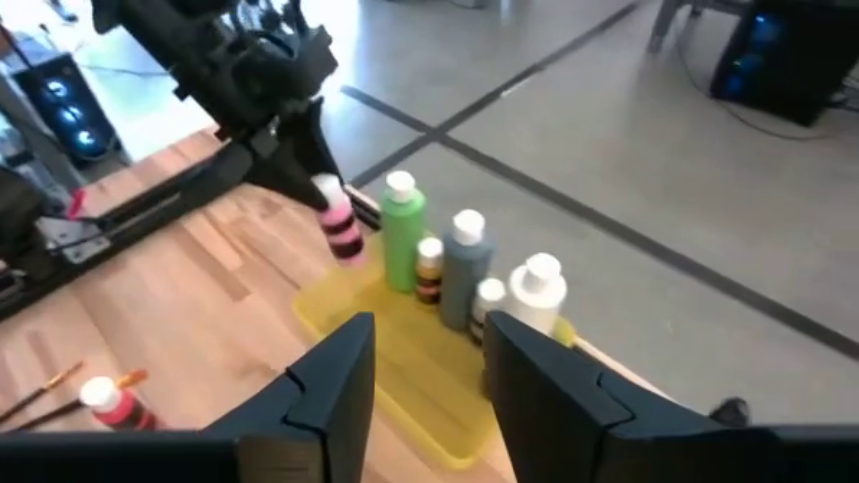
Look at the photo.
[request] If a loop walks image rows from top to bottom, which of the white cap at column 101, row 395 or the bottle at column 405, row 201 does it hit last?
[reply] the white cap
[request] Which has fewer pixel columns between it and the image's right edge: the bottle at column 405, row 201 or the white cap at column 101, row 395?
[reply] the bottle
[request] A tight bounding box around the white cap at column 101, row 395 must grow to also include the bottle at column 405, row 201. Which side edge has to be pushed outward, the right or left one?
[reply] right
